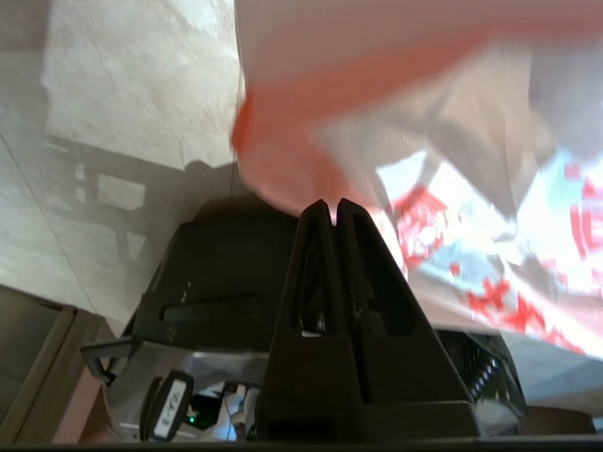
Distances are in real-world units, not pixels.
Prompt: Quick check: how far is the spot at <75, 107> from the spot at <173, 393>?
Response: 350mm

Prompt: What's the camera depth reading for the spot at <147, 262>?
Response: 729mm

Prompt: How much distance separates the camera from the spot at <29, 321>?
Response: 900mm

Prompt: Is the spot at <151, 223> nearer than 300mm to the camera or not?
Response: no

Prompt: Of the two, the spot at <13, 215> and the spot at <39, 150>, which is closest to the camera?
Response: the spot at <39, 150>

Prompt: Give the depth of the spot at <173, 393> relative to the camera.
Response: 315mm

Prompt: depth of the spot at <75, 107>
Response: 468mm

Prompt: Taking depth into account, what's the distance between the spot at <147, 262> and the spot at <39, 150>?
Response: 266mm

